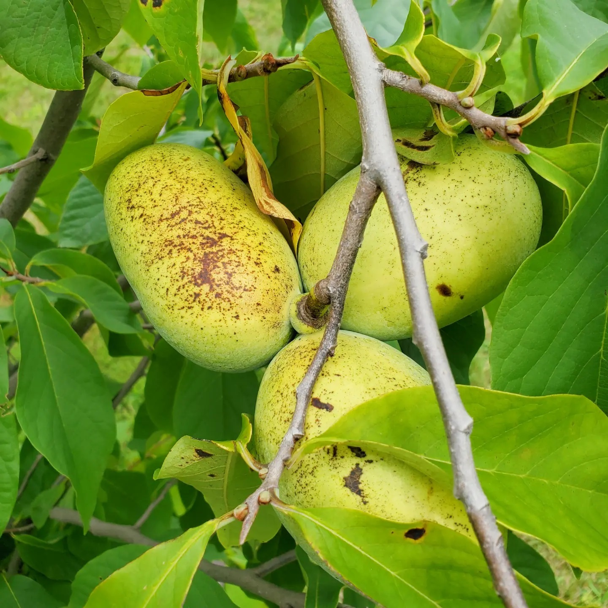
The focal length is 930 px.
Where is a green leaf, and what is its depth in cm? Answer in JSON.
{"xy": [62, 398], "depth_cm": 48.0}
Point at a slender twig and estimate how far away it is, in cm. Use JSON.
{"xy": [326, 344], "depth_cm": 35.7}
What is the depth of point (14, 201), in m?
0.548
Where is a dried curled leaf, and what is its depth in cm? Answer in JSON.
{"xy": [256, 164], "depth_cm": 39.8}
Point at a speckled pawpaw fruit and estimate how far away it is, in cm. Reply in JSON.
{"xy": [454, 232], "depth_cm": 37.1}
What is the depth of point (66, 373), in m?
0.488
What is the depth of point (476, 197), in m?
0.371
